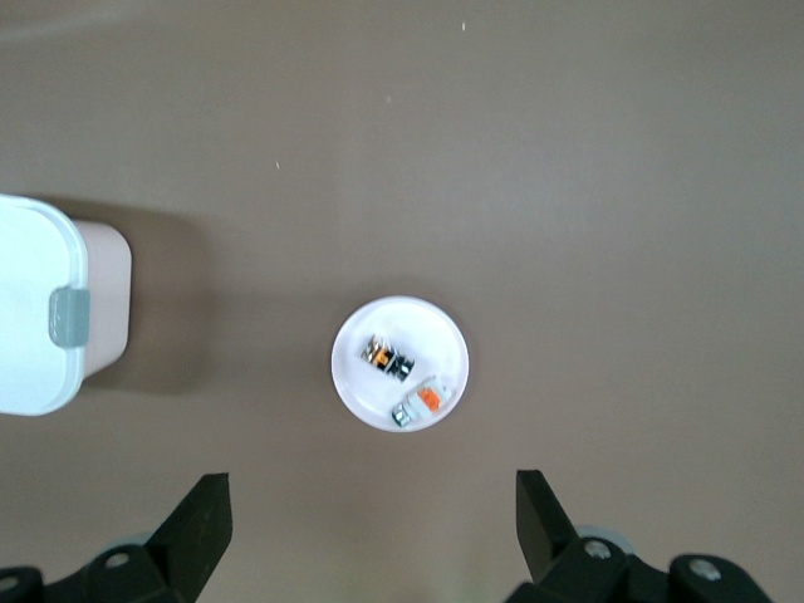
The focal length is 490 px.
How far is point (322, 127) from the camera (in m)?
0.632
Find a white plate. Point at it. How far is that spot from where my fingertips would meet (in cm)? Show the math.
Where the fingertips would meet: at (372, 480), depth ≈ 16.4 cm
White plate: at (411, 323), depth ≈ 65.5 cm
Ahead = object depth - fingertip depth = 65.5 - 16.4 = 49.1 cm
Right of the fingertips ≈ 2.0 cm
Down from the fingertips ≈ -3.3 cm
Straight-line distance = sqrt(ahead^2 + right^2 + down^2) = sqrt(49.1^2 + 2.0^2 + (-3.3)^2) = 49.3 cm
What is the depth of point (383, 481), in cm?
69.6
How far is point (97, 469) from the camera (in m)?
0.709
